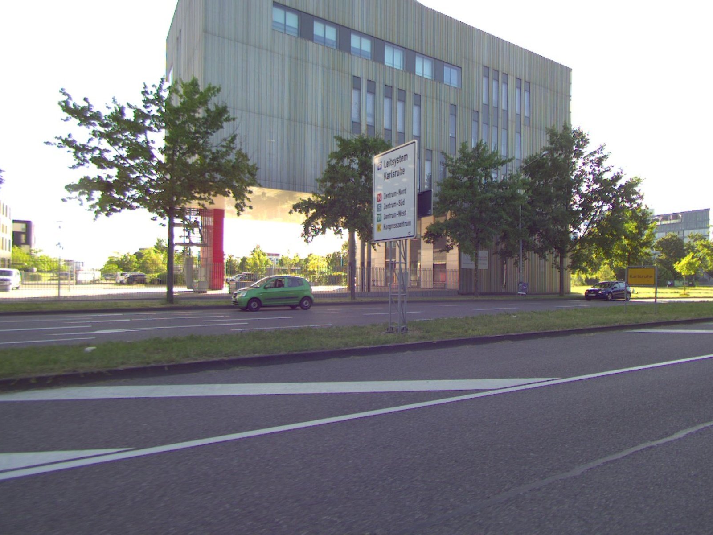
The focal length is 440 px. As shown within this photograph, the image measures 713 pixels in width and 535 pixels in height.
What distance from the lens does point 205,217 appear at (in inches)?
1573

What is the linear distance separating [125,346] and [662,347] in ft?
32.3

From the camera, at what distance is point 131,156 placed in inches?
771

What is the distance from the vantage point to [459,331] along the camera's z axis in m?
9.17

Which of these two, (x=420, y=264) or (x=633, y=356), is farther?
(x=420, y=264)

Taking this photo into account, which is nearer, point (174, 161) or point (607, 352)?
point (607, 352)

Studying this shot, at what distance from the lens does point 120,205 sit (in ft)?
73.4

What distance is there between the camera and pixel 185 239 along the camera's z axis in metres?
38.8

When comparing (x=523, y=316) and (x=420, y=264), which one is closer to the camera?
(x=523, y=316)

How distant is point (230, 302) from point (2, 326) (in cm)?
978

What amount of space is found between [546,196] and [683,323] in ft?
76.5

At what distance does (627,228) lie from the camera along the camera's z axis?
39.4 meters

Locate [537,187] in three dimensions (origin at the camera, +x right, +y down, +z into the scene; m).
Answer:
(14.78, -6.24, 35.74)

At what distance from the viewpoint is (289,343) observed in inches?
296

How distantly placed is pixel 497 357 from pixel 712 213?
60.2m

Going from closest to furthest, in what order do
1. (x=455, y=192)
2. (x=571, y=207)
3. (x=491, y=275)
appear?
(x=455, y=192) < (x=571, y=207) < (x=491, y=275)

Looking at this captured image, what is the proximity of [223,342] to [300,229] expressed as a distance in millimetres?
18038

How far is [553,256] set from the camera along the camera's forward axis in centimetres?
3753

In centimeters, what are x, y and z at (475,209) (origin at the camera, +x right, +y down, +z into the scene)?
(789, -367, 2907)

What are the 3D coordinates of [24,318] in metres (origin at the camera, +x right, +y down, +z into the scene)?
(-10.17, 1.49, 13.58)

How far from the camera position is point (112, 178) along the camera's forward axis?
1887cm

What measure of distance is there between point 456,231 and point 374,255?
21406 millimetres

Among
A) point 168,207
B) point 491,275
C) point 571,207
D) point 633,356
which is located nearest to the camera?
point 633,356
